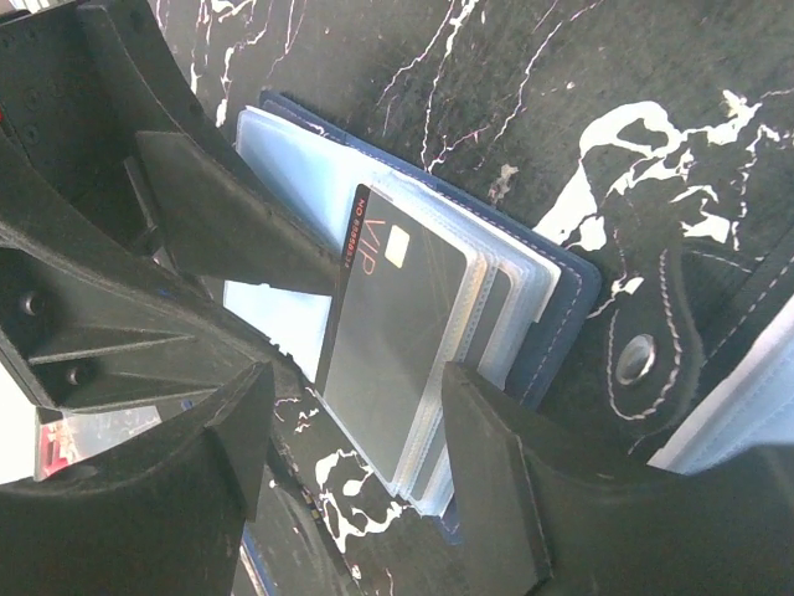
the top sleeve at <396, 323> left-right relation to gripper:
Right.
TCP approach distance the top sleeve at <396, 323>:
22 mm.
